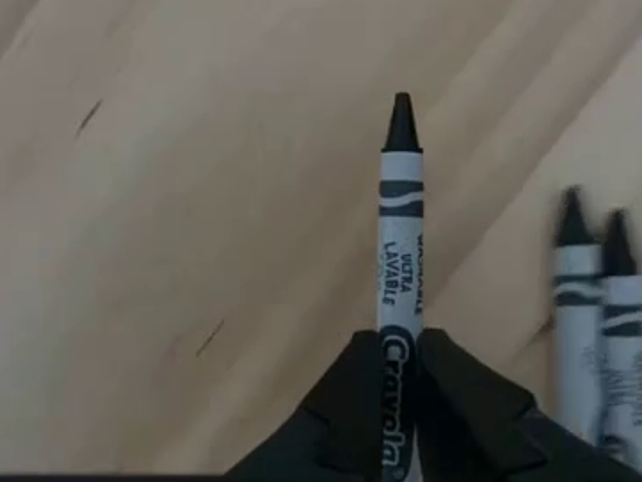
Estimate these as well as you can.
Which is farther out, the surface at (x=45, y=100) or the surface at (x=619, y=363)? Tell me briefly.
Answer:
Looks like the surface at (x=45, y=100).
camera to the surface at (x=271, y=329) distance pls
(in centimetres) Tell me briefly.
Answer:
12.5 cm from the camera.
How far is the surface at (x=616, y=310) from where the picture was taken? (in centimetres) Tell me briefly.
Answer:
Roughly 11.3 cm.
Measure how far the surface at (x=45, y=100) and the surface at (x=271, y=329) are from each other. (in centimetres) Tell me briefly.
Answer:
Approximately 7.3 cm.
